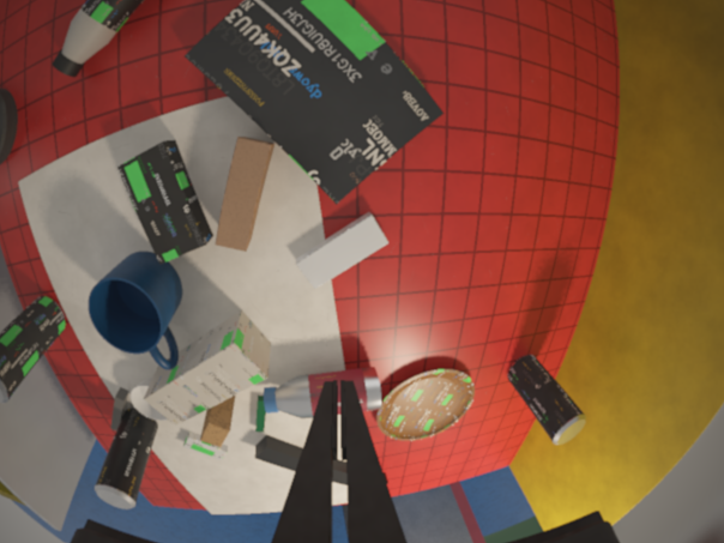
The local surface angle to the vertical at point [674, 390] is 0°.
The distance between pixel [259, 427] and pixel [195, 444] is 4.1 inches.
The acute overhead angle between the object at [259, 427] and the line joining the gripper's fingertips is 76°.
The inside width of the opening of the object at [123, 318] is 2.9 inches.
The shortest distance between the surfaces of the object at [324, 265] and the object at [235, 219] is 1.8 inches.
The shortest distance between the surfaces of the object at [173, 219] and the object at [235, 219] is 0.4 inches.
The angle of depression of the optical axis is 64°.
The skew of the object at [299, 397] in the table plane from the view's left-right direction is 1°.
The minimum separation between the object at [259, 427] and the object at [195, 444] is 2.6 inches.
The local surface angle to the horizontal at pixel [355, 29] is 0°.
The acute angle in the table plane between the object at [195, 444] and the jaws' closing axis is 38°.
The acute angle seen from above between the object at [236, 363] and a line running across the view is 29°.
